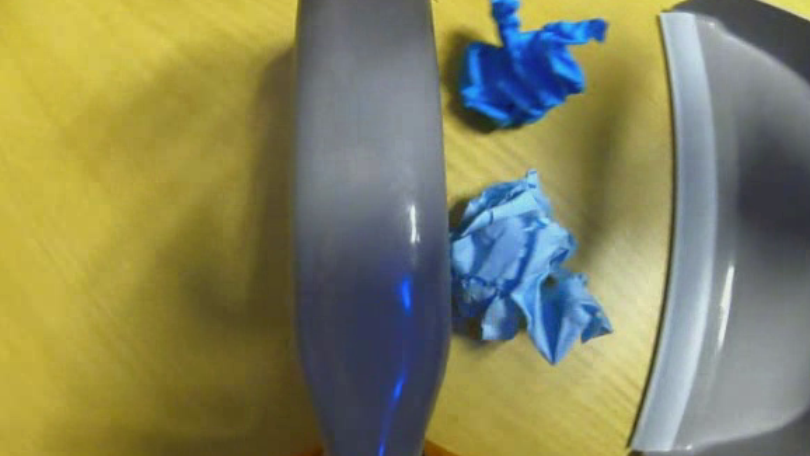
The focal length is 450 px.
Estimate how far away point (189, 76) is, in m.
0.145
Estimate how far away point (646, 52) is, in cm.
14.2
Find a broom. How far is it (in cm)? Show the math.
Position in the image: (366, 212)
Opposite edges: (298, 345), (448, 340)
Span in pixels = sqrt((448 - 298)^2 + (345 - 340)^2) = 150 px
Actual span: about 2.9 cm
Distance from the camera = focal length * actual span / span in pixels = 450 * 2.9 / 150 = 8.7 cm
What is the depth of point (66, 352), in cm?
14.0
